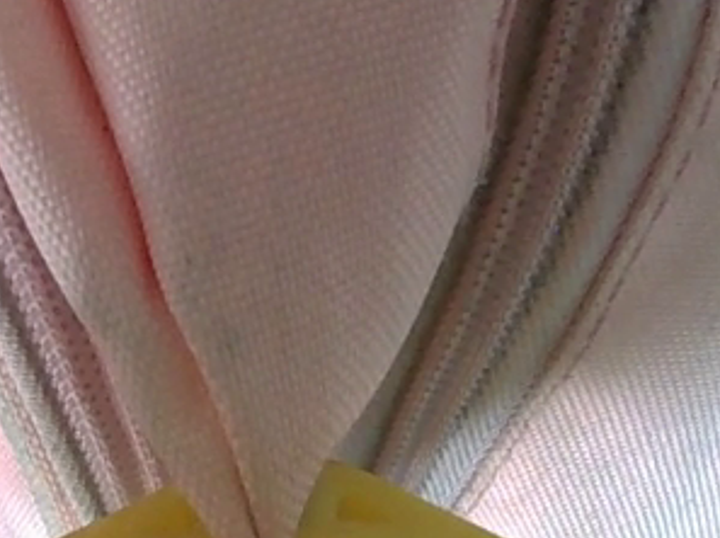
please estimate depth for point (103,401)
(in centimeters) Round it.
9 centimeters
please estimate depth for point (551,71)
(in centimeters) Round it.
9 centimeters
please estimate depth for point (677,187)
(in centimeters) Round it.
9 centimeters
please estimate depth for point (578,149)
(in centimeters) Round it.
9 centimeters
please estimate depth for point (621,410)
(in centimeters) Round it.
10 centimeters
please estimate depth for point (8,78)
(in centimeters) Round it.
7 centimeters
